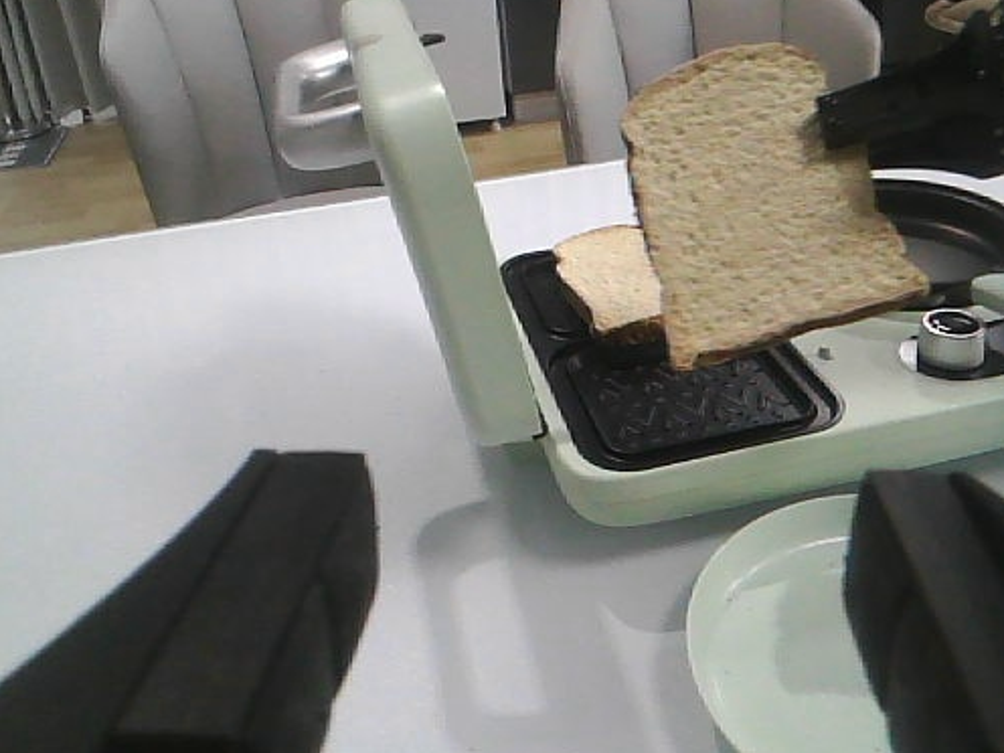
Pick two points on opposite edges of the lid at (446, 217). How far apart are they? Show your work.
True size ≈ 2.9 cm
Edges: (403, 232), (480, 206)
Size in pixels = √((480 − 403)² + (232 − 206)²) = 81 px
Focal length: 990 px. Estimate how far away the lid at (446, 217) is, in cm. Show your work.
Depth = focal length × true size / size in pixels = 990 × 2.9 / 81 = 35.4 cm
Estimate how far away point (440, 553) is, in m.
0.494
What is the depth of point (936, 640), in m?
0.087
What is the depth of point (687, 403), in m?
0.503
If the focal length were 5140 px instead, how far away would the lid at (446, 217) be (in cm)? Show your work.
Depth = focal length × true size / size in pixels = 5140 × 2.9 / 81 = 184.0 cm
